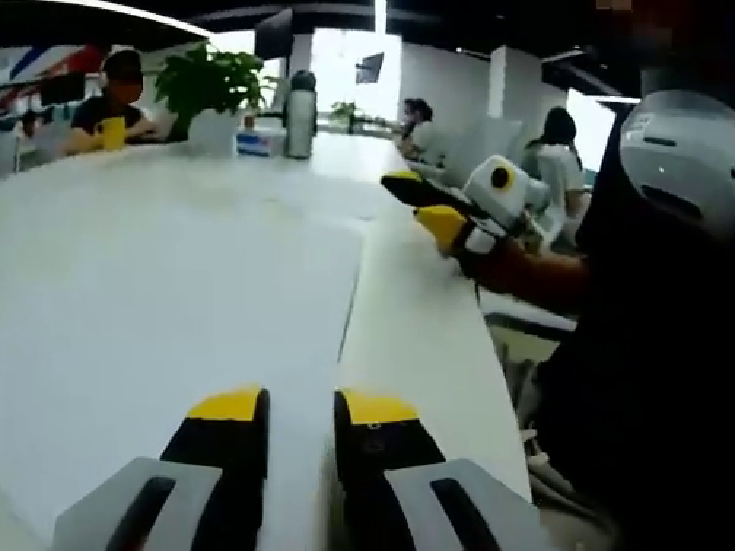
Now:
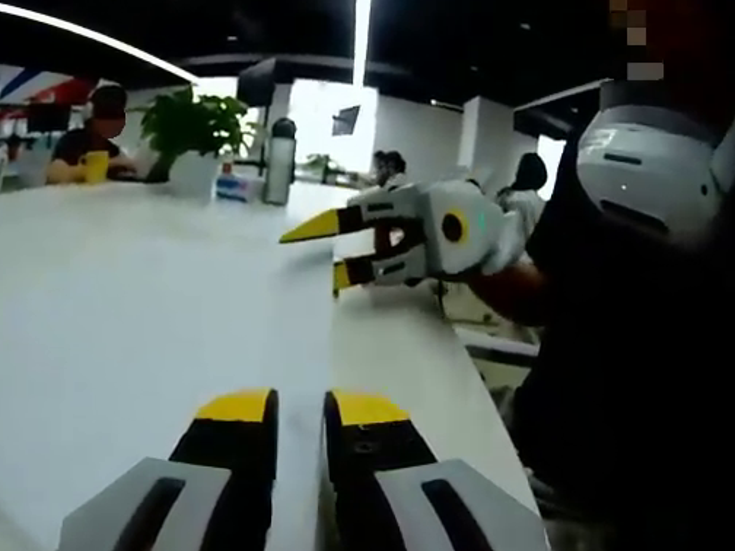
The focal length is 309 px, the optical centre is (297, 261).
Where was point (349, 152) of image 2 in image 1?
[374, 100]
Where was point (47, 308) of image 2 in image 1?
[63, 298]
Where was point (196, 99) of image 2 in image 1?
[209, 58]
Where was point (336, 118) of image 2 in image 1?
[359, 66]
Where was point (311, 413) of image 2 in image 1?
[316, 411]
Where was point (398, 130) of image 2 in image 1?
[424, 77]
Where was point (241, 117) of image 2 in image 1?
[257, 71]
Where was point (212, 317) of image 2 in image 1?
[226, 296]
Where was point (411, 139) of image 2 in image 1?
[438, 86]
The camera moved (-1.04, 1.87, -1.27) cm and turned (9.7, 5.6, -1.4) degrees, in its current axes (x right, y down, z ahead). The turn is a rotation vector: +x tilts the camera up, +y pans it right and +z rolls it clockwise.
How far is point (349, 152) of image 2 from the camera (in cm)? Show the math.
Match in image 1: (374, 100)
Lens distortion: too large to triangulate
Depth by eye ≈ 522.0 cm
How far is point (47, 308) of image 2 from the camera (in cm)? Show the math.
Match in image 1: (63, 298)
Lens distortion: too large to triangulate
Depth by eye ≈ 17.8 cm
